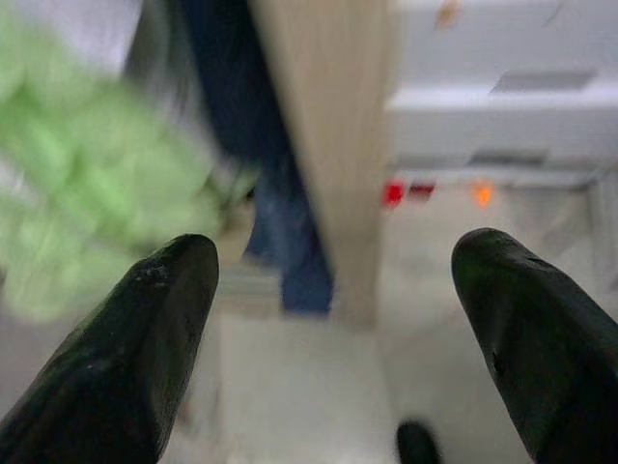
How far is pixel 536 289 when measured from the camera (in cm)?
6.9

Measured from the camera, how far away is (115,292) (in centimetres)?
6.9

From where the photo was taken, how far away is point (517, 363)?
0.07 meters

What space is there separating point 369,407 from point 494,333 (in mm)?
660

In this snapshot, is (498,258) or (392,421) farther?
(392,421)

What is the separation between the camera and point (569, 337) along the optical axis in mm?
61

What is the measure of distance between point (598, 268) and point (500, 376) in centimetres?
73.7

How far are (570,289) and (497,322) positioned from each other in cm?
1.6

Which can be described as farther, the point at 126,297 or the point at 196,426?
the point at 196,426

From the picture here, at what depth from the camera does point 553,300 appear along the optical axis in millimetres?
66

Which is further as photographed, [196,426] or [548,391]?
[196,426]

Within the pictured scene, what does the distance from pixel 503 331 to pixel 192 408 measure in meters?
0.75

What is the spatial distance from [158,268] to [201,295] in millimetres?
16

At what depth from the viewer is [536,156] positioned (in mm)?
672

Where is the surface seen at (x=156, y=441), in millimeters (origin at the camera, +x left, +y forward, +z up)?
(27, 68, -37)

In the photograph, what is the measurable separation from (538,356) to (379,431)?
675 millimetres

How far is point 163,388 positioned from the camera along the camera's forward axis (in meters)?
0.07

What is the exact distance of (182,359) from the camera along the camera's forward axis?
3.08 inches

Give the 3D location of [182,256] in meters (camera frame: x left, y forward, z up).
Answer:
(0.028, 0.084, -0.005)

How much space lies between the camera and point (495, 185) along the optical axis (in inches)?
29.17

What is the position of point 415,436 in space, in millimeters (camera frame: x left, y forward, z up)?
(-170, 645, -338)
